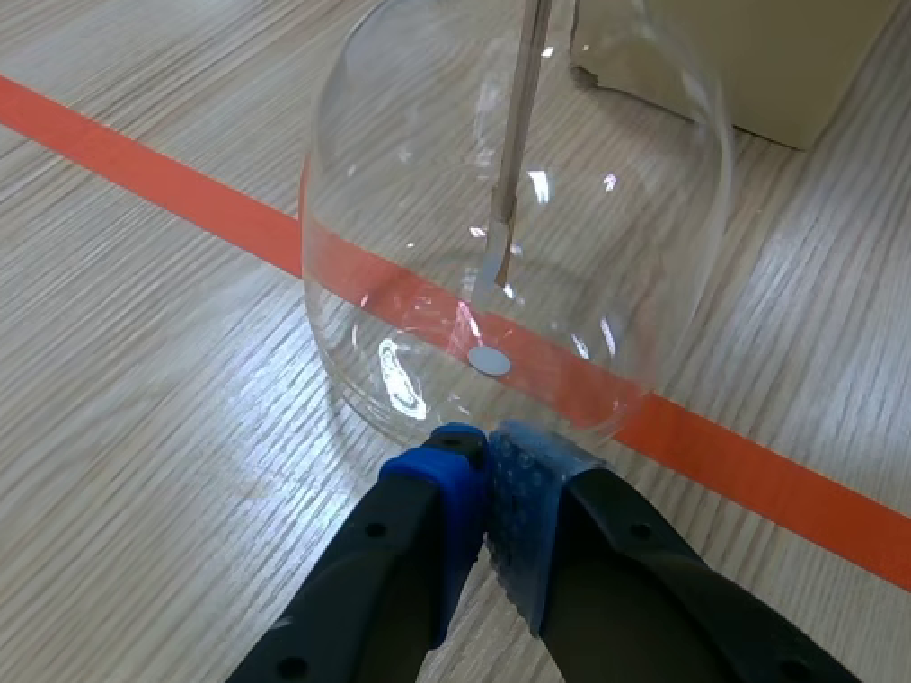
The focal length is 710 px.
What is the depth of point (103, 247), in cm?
21.9
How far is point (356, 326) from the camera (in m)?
0.200
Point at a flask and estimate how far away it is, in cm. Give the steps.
Location: (642, 250)
Opposite edges: (299, 210), (728, 210)
Size in pixels = 728 - 299 = 429 px
Physical size ≈ 14.3 cm
Distance = focal length * physical size / size in pixels = 710 * 14.3 / 429 = 23.7 cm
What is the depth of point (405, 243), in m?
0.221
